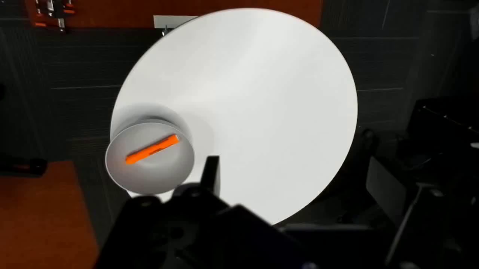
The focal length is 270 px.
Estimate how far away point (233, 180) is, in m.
0.712
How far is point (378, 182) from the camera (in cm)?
14.7
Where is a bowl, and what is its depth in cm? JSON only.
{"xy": [157, 178], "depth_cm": 61.2}
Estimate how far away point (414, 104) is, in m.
1.816
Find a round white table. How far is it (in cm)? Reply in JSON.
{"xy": [254, 89], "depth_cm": 61.0}
